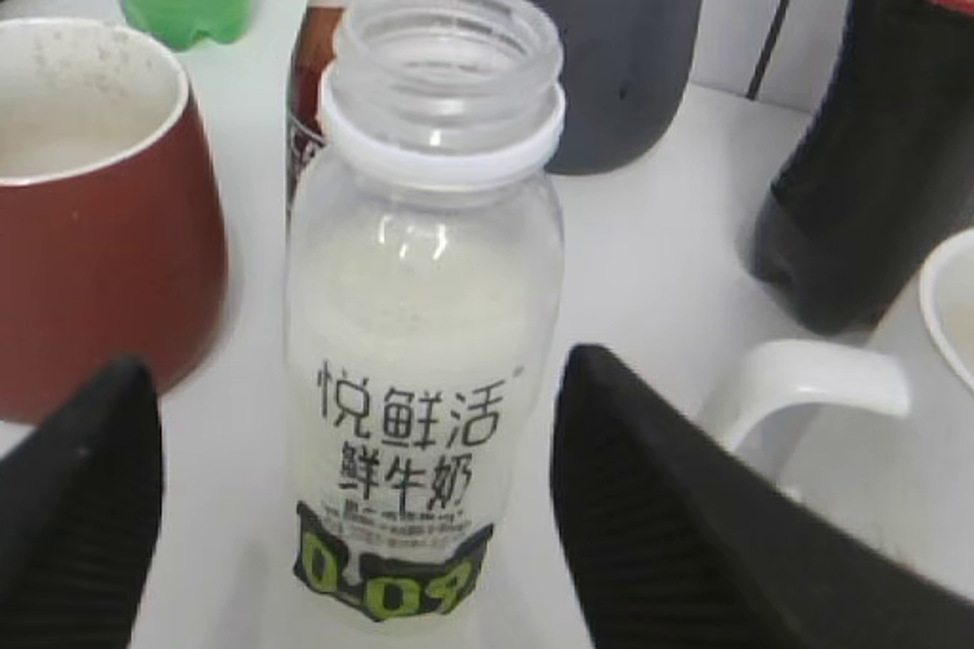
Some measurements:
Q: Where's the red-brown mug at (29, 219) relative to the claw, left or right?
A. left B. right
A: A
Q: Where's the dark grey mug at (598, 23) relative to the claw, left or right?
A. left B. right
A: B
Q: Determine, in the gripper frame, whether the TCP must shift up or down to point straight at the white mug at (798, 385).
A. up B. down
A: B
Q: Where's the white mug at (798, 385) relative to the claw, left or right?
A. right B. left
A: A
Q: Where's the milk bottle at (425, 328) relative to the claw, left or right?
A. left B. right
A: B
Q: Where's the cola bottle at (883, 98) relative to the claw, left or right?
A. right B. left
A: A
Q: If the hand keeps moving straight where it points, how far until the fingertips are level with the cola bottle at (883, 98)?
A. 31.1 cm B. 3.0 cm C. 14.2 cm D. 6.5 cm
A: C
